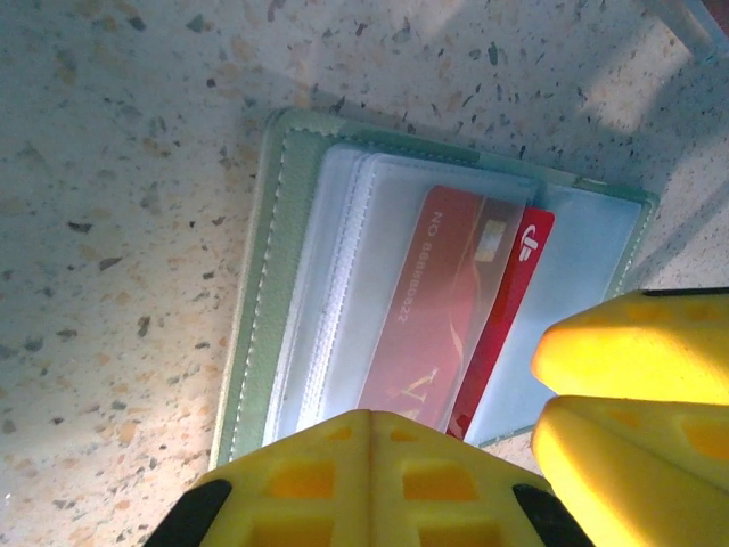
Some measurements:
Query: For this photo, is pixel [524, 100] or pixel [193, 84] closer to the camera?
Result: Pixel [193, 84]
Query: Find the real distance, not the image one, between pixel [48, 39] and pixel [81, 305]. (in centimetres)
Result: 4.2 cm
Query: How far back from the lens is pixel [368, 180] in centimetres?
Result: 8.7 cm
Query: Tell me how far into the scene pixel [674, 459] sits, measured from the camera. (in centimetres)
Result: 7.0 cm
